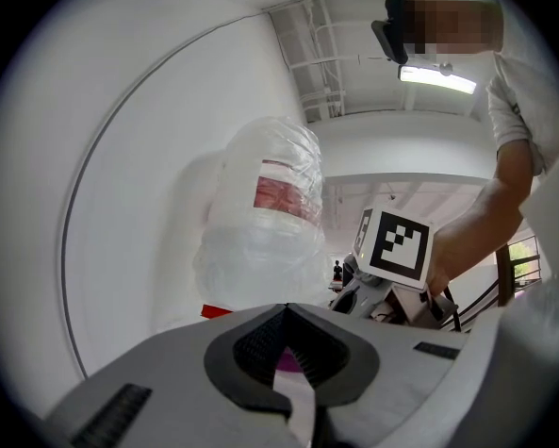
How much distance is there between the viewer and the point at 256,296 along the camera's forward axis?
208 mm

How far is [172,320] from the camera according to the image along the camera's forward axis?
0.217 meters

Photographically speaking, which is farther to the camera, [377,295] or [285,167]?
[285,167]

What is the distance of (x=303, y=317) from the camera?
0.079 m

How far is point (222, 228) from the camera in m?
0.224

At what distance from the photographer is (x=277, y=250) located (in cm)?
22.1

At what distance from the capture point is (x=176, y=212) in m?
0.260

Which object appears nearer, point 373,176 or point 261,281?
point 261,281

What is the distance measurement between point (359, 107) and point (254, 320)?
10.167 feet

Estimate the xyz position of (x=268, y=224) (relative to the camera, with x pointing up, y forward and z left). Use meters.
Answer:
(-0.001, 0.221, 0.018)

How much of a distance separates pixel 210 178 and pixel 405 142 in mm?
2533

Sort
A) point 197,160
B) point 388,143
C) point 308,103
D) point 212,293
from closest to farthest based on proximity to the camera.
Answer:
point 212,293 → point 197,160 → point 388,143 → point 308,103

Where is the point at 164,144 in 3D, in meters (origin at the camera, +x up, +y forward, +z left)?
(0.162, 0.225, 0.232)

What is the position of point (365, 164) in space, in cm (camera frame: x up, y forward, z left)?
(79.7, 163.6, -112.0)

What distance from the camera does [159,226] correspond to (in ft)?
0.737

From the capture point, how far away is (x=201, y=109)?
0.977 feet

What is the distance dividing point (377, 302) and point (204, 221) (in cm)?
36.3

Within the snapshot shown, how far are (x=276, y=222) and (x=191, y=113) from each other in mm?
348

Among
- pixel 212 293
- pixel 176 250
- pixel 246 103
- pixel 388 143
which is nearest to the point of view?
pixel 212 293

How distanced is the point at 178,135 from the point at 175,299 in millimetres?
349

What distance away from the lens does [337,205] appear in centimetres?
482.2

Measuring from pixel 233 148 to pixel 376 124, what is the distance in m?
2.621

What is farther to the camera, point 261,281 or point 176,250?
point 176,250
